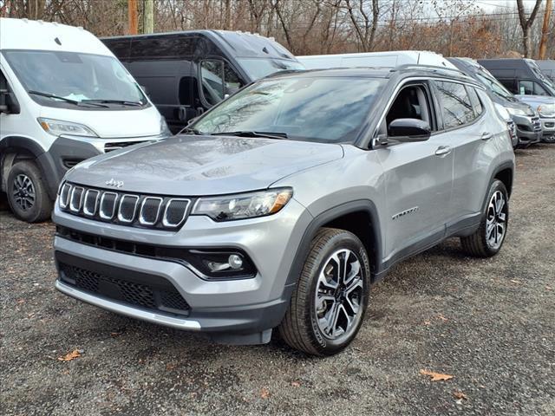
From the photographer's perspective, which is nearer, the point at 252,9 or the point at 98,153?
the point at 98,153

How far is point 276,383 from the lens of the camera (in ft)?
9.96

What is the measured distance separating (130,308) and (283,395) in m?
0.94

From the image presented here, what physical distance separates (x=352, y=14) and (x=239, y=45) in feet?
54.9

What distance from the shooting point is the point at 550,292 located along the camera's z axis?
446 centimetres

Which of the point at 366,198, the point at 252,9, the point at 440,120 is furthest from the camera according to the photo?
the point at 252,9

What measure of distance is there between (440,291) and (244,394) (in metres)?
2.14

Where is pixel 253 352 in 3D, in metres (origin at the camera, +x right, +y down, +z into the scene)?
(-0.15, 0.88, 3.38)

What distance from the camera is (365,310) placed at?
11.6 ft

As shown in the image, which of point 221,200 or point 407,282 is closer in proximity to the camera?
point 221,200

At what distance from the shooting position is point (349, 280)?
11.1 feet

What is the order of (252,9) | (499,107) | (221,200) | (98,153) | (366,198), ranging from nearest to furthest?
(221,200) → (366,198) → (98,153) → (499,107) → (252,9)

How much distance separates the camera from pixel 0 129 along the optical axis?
21.4ft

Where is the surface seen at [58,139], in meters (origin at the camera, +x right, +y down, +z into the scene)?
(-2.44, -0.77, 6.14)

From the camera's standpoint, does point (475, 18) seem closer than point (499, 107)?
No

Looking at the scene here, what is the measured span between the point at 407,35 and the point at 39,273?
2427cm

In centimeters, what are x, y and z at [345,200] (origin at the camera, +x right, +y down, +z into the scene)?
(40, -4, 323)

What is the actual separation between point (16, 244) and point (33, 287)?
4.58 ft

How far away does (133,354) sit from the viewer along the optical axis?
131 inches

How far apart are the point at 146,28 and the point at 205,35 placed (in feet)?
11.2

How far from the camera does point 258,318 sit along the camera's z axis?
2.81m

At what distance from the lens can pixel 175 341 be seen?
11.4ft

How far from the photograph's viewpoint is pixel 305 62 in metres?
13.4
